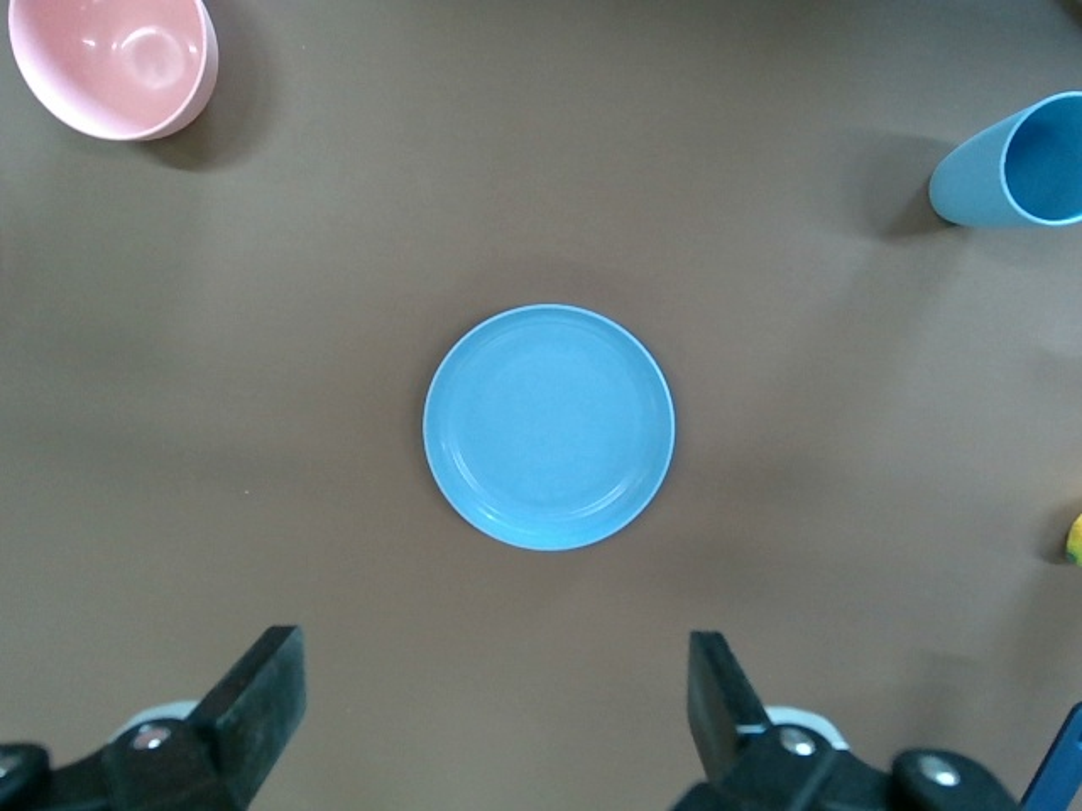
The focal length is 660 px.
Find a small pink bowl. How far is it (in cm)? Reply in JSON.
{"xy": [122, 68], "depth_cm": 48.7}
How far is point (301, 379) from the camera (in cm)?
53.9
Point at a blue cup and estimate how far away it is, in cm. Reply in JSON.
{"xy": [1042, 164], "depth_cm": 45.5}
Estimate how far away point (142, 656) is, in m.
0.589
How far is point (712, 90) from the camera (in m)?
0.491
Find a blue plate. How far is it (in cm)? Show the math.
Position in the image: (550, 421)
Edge pixels: (425, 427), (673, 427)
Size in the image = 673 - 425 = 248 px
Physical size ≈ 19.9 cm
Distance from the camera = focal length * physical size / size in the image = 660 * 19.9 / 248 = 53.0 cm
